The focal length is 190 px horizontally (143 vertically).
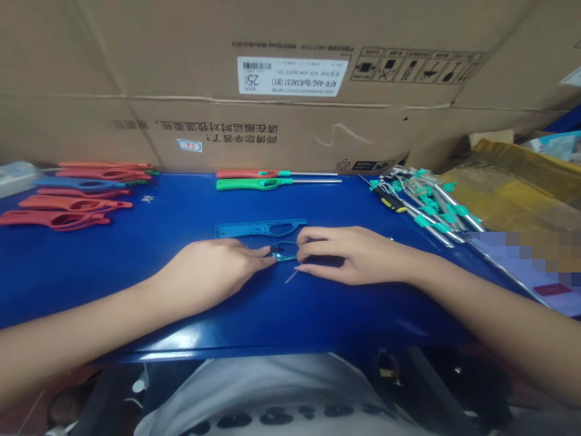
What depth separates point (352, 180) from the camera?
0.46 metres

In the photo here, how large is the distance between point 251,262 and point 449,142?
0.51m

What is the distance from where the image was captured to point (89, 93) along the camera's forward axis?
25.0cm

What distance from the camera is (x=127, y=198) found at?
31.4 cm

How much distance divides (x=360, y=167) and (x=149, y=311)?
1.586 ft

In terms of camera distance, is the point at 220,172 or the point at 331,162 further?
the point at 331,162

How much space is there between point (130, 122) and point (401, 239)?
0.52m

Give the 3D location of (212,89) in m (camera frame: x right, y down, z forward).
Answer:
(-0.112, -0.243, 0.265)

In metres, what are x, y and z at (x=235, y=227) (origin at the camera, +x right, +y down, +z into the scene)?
(-0.090, 0.020, 0.304)

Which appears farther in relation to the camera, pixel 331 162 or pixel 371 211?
pixel 331 162

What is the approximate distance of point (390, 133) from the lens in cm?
38.5

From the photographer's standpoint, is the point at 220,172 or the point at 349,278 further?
the point at 220,172

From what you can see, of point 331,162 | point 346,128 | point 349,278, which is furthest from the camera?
point 331,162

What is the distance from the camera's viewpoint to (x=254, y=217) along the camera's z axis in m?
0.33

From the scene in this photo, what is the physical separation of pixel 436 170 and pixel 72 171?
0.78 m

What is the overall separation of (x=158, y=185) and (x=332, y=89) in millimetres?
367

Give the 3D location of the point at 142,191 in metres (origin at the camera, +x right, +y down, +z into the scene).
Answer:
(-0.285, -0.068, 0.335)

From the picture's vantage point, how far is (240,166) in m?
0.40

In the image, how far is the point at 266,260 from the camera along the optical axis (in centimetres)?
23.7

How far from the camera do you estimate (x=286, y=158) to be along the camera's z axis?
1.320ft

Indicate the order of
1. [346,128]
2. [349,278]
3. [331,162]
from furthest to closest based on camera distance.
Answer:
[331,162] → [346,128] → [349,278]

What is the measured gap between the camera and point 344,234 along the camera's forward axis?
233 millimetres

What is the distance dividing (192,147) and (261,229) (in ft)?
0.81
